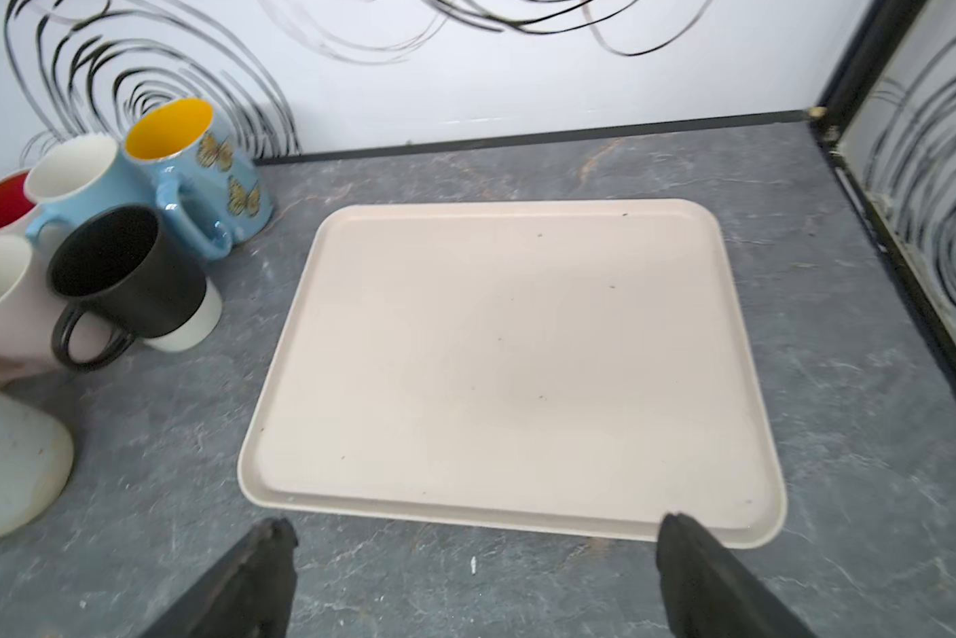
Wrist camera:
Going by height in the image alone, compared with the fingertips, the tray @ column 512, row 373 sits higher.
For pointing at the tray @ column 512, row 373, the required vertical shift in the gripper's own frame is down.
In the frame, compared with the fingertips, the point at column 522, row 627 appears lower.
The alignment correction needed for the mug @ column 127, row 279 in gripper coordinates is 25.5 cm left and 6.5 cm down.
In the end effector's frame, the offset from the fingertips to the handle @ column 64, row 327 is 30.3 cm left, 9.5 cm down and 22.8 cm forward.
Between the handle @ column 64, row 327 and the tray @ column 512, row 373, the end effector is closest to the tray.
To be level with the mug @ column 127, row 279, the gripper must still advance 24.2 cm.
